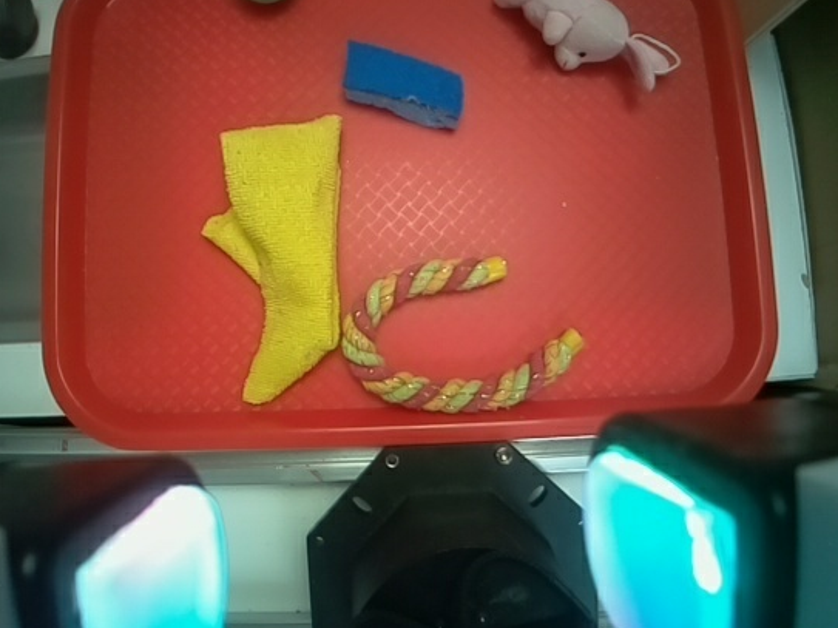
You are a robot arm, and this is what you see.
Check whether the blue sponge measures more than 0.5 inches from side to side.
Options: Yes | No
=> Yes
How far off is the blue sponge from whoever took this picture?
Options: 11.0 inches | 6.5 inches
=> 11.0 inches
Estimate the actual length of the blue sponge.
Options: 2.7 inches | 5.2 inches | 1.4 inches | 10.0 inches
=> 2.7 inches
